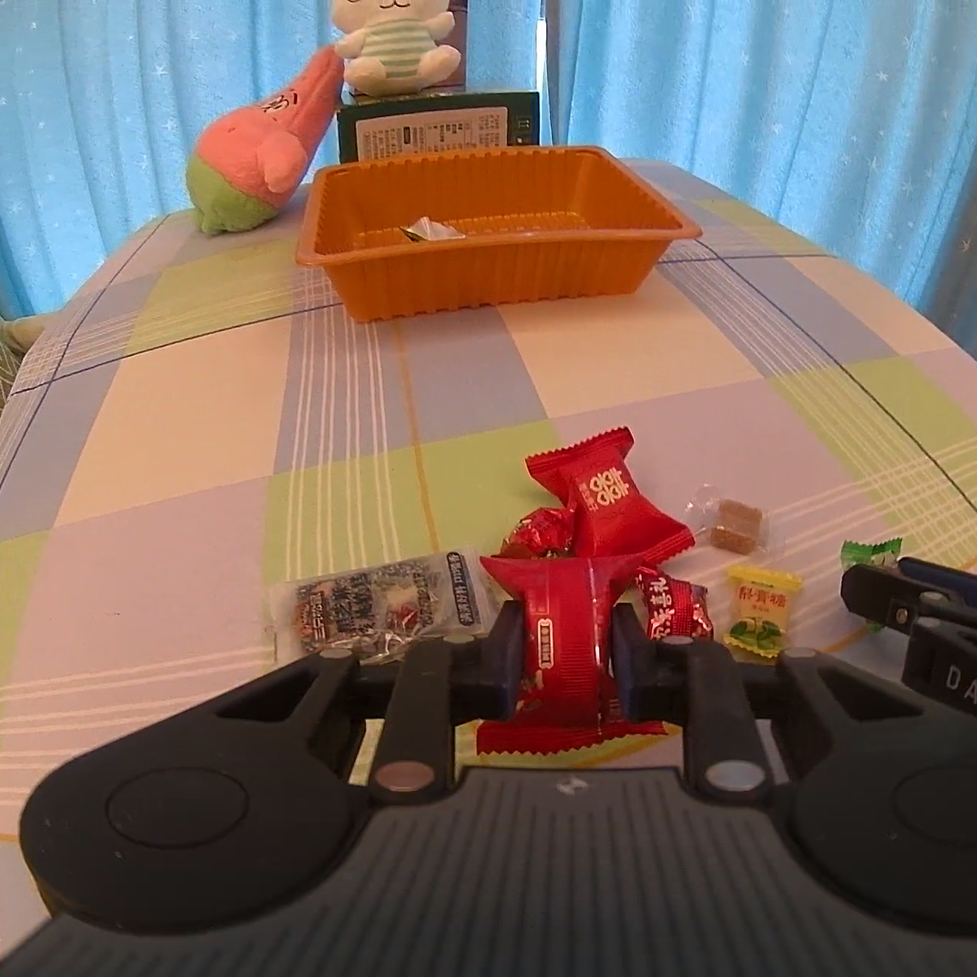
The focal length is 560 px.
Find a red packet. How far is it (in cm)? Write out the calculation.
Pixel: (587, 475)
Endpoints: (577, 443), (639, 555)
Apparent size = √((639 - 577)² + (555 - 443)²) = 128 px
Actual size ≈ 5.6 cm
Depth = focal length · actual size / apparent size = 560 · 5.6 / 128 = 24.5 cm
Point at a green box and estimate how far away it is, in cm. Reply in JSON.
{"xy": [432, 121], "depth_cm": 46.3}
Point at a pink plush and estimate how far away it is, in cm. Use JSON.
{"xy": [247, 165], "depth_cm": 45.0}
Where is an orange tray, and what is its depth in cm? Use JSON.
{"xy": [567, 247], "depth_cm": 35.7}
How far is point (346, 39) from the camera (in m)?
0.40
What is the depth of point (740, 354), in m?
0.37
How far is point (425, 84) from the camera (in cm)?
45.9
